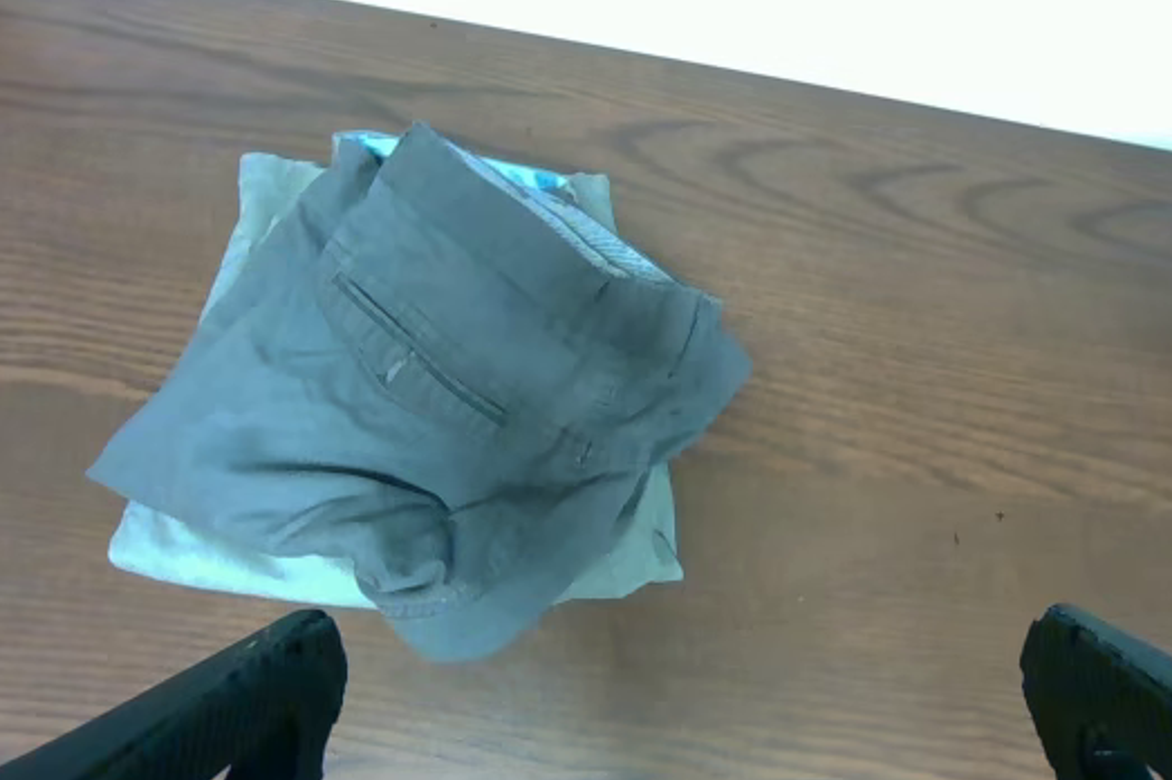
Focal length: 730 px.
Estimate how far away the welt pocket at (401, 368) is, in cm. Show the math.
Actual size: about 3.0 cm
Edges: (385, 388), (423, 343)
Size in pixels = sqrt((423 - 385)^2 + (388 - 343)^2) = 59 px
Distance from the camera = focal length * actual size / size in pixels = 730 * 3.0 / 59 = 37.1 cm
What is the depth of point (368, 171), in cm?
42.2
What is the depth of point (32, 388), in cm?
41.7
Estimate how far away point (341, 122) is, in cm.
52.7
